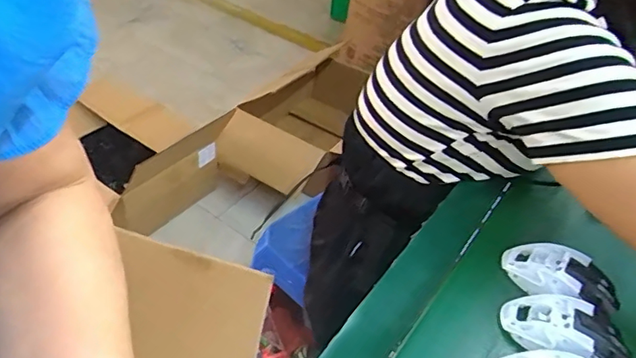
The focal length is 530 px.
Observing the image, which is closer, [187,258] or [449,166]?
[187,258]

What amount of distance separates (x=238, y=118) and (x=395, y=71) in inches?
38.30

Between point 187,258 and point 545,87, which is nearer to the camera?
point 187,258

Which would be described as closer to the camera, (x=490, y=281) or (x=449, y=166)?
(x=490, y=281)

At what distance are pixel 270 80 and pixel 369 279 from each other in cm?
151.0

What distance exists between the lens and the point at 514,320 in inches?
21.07

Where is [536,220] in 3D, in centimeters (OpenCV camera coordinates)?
(26.7, 5.1, 66.7)

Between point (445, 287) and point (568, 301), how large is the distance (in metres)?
0.116

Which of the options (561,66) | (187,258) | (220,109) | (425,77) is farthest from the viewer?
(220,109)

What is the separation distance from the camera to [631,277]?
578mm

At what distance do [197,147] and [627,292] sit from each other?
1.122 metres

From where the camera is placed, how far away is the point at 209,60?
2.166m

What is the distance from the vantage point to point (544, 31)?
1.767ft

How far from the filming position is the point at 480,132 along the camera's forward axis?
0.628m

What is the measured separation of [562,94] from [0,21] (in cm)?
49.9

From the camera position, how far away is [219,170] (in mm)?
1599

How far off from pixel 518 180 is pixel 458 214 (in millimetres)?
100

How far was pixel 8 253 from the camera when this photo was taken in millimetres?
258

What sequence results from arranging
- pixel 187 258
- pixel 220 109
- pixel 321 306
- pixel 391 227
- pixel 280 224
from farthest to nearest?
pixel 220 109 → pixel 280 224 → pixel 321 306 → pixel 391 227 → pixel 187 258

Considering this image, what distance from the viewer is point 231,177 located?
1.613 metres

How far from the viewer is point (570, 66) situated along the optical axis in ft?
1.758

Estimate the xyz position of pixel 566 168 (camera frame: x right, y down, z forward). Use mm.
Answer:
(246, -10, 542)

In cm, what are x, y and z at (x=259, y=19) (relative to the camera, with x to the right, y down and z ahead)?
(-27.4, -74.6, 244.1)
